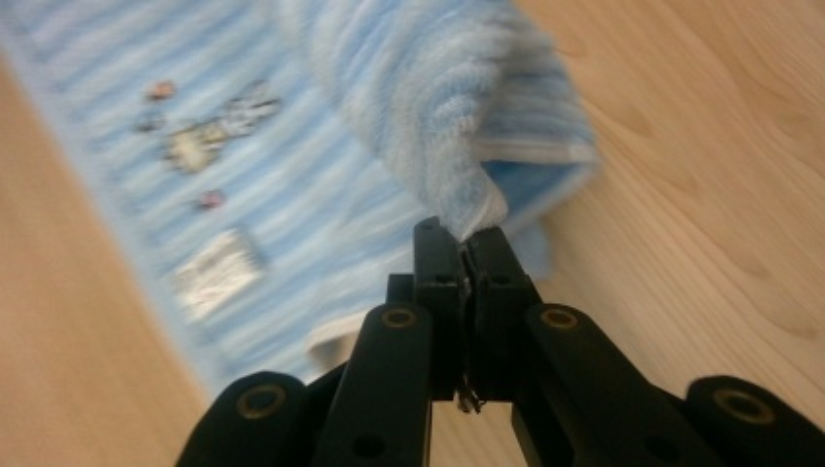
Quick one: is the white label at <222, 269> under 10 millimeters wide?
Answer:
nope
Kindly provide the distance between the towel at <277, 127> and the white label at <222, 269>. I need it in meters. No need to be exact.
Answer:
~0.07 meters
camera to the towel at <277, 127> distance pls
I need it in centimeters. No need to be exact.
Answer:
Approximately 21 centimeters.
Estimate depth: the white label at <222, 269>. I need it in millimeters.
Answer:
Depth: 201 millimeters.
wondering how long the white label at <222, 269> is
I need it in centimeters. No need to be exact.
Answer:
About 4 centimeters.
